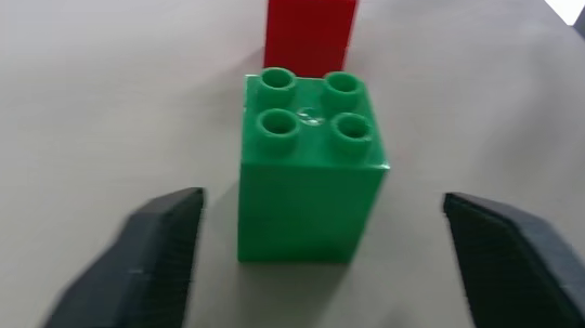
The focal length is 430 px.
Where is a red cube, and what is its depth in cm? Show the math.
Pixel: (311, 11)
Edge pixels: (268, 8), (354, 18)
Apparent span = sqrt((354 - 268)**2 + (18 - 8)**2) = 87 px
Actual span ~ 3.2 cm
Distance from the camera = focal length * actual span / apparent span = 430 * 3.2 / 87 = 15.8 cm
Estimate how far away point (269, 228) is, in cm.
10.6
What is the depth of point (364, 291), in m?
0.109
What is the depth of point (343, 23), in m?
0.157
